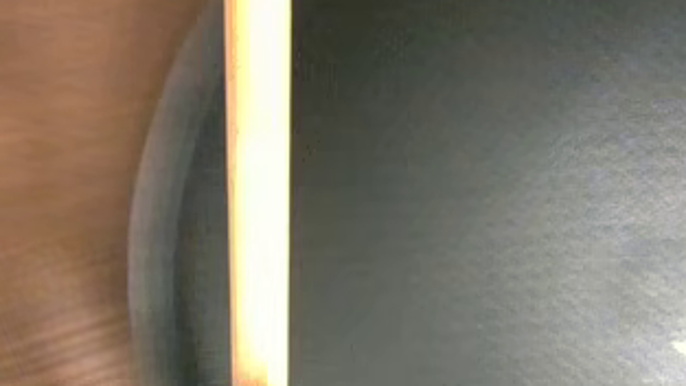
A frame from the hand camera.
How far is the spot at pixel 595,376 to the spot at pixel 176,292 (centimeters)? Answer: approx. 15.6 centimeters
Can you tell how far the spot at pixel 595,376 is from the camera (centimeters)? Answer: approx. 27.0 centimeters
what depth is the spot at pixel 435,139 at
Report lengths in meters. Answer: approx. 0.247 meters
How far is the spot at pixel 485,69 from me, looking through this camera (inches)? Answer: approx. 9.6 inches
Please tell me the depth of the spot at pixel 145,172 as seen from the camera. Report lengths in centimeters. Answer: approx. 23.2 centimeters
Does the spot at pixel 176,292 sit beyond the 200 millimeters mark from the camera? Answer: yes
